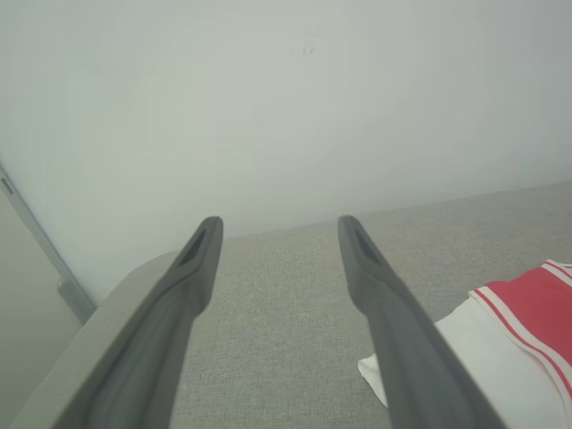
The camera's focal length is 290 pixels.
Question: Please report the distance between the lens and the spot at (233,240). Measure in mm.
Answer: 501 millimetres

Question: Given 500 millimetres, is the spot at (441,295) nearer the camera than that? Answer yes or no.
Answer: yes

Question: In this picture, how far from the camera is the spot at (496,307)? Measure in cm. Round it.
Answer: 25 centimetres

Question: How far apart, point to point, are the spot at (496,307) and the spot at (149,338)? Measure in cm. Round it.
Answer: 29 centimetres

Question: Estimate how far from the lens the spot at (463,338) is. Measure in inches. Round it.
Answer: 9 inches

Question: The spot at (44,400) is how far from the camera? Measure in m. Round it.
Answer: 0.30 metres

